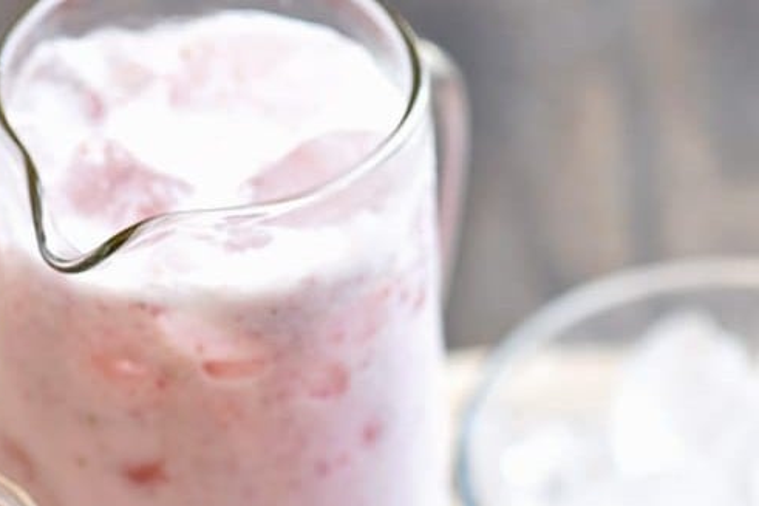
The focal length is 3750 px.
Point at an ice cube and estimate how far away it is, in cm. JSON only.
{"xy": [309, 164], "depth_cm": 74.1}
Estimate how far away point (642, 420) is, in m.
0.94
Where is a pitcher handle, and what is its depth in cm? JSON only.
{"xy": [450, 149], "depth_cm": 83.2}
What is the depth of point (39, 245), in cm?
72.1
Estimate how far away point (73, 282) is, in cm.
72.7
